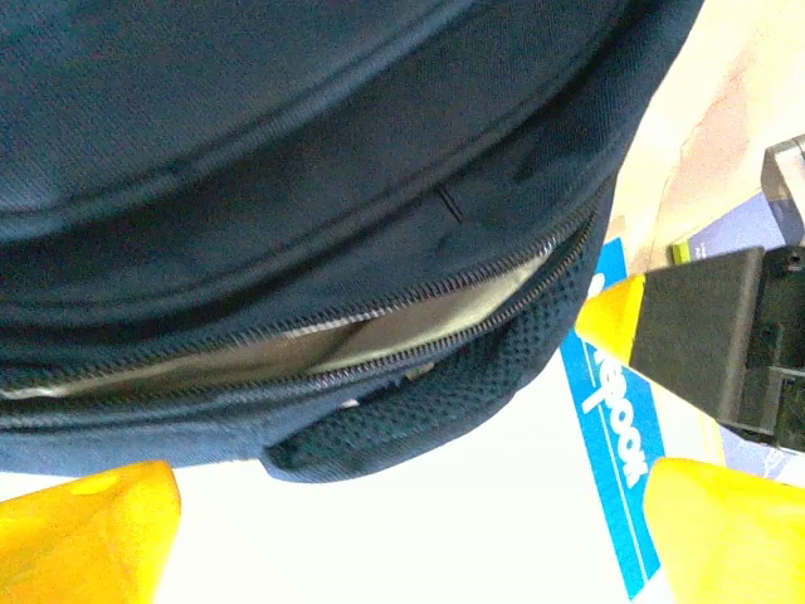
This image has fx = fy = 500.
Report the horizontal and vertical correction that brings the gripper in line with the zipper at pixel (580, 220).

1.9in to the right, then 1.3in up

How far does the zipper at pixel (580, 220) lie from the point of view of this shot?

Approx. 5.4in

